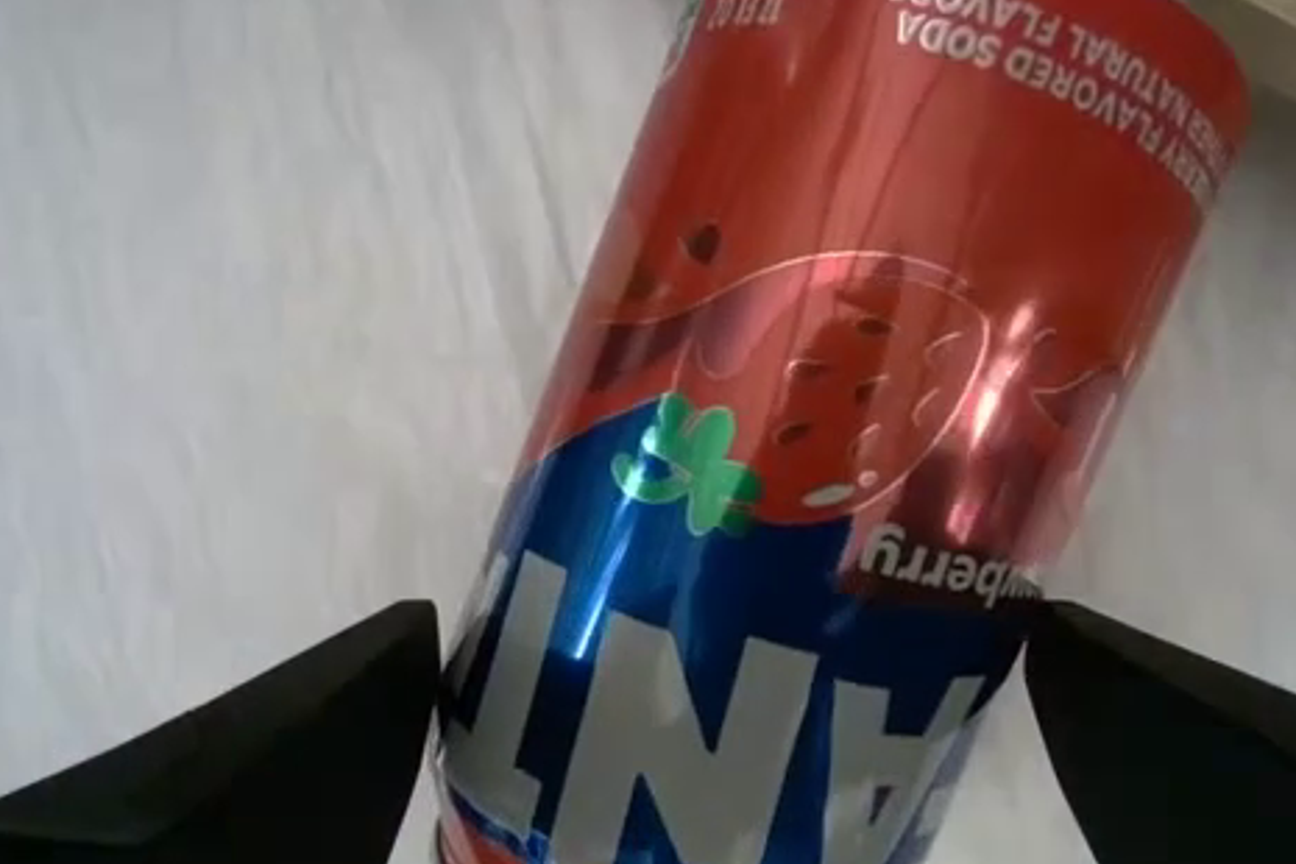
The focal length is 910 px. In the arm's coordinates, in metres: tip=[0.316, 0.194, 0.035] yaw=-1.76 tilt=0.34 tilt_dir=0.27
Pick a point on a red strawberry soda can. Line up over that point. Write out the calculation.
Red strawberry soda can: at (859, 447)
Where the gripper would land: (723, 637)
Offset right in the image ≈ 0.015 m
Offset up in the image ≈ 0.023 m
Image right, in the arm's axes = (cos(yaw), sin(yaw)) = (cos(-1.76), sin(-1.76)) = (-0.188, -0.982)
Image up, in the arm's axes = (-sin(yaw), cos(yaw)) = (0.982, -0.188)
Move = offset right * image right + offset up * image up = 0.015 * (-0.188, -0.982) + 0.023 * (0.982, -0.188) = (0.020, -0.019) m
Goal = tip + move = (0.316, 0.194) + (0.020, -0.019) = (0.336, 0.175) m
Length of the move = sqrt(0.020^2 + (-0.019)^2) = 0.028 m
Lined up already (within 0.02 m)? 0.028 >= 0.02, so no
